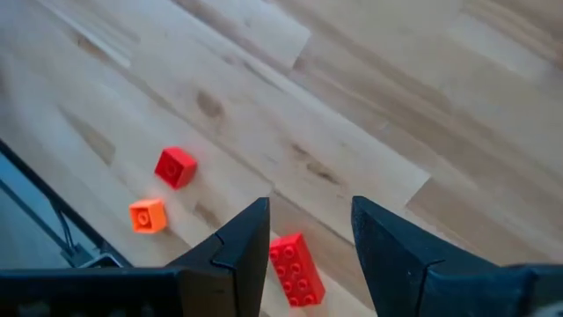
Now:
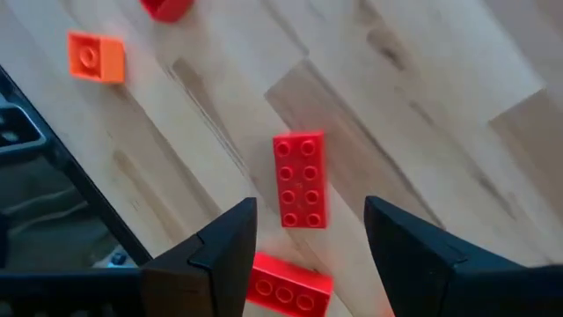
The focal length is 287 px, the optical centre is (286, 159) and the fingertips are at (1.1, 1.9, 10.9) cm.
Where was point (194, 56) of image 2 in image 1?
[205, 200]
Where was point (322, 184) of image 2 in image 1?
[307, 274]
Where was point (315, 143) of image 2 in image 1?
[293, 247]
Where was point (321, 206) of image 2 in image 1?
[311, 289]
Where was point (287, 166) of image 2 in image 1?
[280, 266]
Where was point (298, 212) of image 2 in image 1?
[297, 296]
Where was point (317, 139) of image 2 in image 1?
[294, 244]
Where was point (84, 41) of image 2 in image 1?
[138, 210]
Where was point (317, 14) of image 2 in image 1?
[271, 160]
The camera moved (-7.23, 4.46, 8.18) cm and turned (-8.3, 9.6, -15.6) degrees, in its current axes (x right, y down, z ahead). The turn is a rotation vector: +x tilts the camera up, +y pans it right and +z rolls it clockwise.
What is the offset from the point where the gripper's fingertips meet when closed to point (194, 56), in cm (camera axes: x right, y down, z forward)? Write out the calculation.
Match in image 1: (205, 200)
Lens distortion: small
With the camera's turn undone = (205, 200) rotated by (8.3, -9.6, 15.6) degrees = (148, 128)
Disparity in y = 128 - 56 = 72 px
Pixels from centre = 128 - 159 = -31 px
Depth = (focal length * move down - pixels from centre * move ahead) / disparity = (287 * 4.46 - (-31) * 8.18) / 72 = (1280.02 - (-253.58)) / 72 = 1533.6 / 72 = 21.3 cm
Right of the camera = (x - centre x) * depth / focal length = (194 - 286) * 21.3 / 287 = -6.8 cm
Down from the camera = (y - centre y) * depth / focal length = (56 - 159) * 21.3 / 287 = -7.6 cm
From the fingertips = (right, down, depth) - fingertips = (-6.8, -7.6, 21.3) - (1.1, 1.9, 10.9) = (-7.9, -9.5, 10.4) cm
Would the fingertips close on that exact spot? no
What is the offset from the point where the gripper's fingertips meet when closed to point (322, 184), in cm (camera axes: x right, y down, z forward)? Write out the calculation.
Match in image 1: (307, 274)
Lens distortion: small
With the camera's turn undone = (307, 274) rotated by (8.3, -9.6, 15.6) degrees = (234, 224)
Disparity in x = 234 - 322 = -88 px
Pixels from centre = 234 - 286 = -52 px
Depth = (focal length * move right - pixels from centre * move ahead) / disparity = (287 * (-7.23) - (-52) * 8.18) / (-88) = (-2075.01 - (-425.36)) / (-88) = -1649.65 / (-88) = 18.7 cm
Right of the camera = (x - centre x) * depth / focal length = (322 - 286) * 18.7 / 287 = 2.3 cm
Down from the camera = (y - centre y) * depth / focal length = (184 - 159) * 18.7 / 287 = 1.6 cm
From the fingertips = (right, down, depth) - fingertips = (2.3, 1.6, 18.7) - (1.1, 1.9, 10.9) = (1.2, -0.3, 7.8) cm
Would the fingertips close on that exact spot? no
